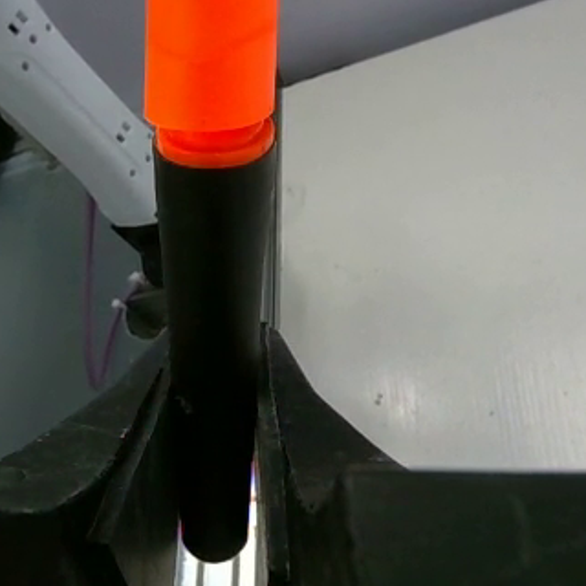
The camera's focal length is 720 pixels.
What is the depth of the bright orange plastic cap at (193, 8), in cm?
8.3
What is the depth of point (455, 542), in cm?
3.2
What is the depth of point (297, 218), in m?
0.69
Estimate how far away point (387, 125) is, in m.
0.71
